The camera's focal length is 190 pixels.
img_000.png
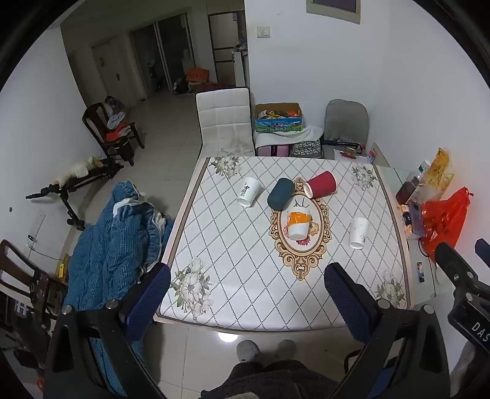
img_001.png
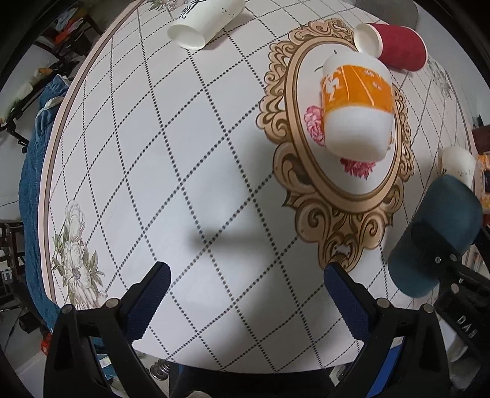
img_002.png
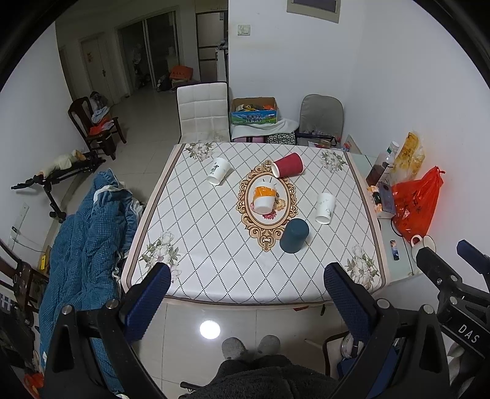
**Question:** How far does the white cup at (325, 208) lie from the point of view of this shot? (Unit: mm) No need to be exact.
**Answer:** 586 mm

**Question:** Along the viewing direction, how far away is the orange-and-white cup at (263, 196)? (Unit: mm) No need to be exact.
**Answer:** 600 mm

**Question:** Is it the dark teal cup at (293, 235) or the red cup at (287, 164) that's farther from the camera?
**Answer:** the red cup

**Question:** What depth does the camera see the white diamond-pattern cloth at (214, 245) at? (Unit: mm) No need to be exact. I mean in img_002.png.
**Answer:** 560 mm

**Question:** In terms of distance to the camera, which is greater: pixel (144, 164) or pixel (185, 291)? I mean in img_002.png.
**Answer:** pixel (144, 164)

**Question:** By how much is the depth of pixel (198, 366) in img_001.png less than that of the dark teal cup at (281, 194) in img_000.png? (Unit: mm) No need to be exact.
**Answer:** 381 mm

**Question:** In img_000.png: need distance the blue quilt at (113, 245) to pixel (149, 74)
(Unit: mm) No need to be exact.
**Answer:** 4931 mm

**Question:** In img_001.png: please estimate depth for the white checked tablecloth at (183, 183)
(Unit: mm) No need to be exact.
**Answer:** 253 mm

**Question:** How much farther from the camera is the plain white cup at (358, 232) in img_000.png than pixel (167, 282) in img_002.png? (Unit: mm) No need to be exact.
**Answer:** 419 mm

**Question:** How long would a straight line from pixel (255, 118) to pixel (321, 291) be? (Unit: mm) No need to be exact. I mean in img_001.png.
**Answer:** 283 mm

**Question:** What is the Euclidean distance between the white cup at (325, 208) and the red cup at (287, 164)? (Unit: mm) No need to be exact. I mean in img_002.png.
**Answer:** 221 mm

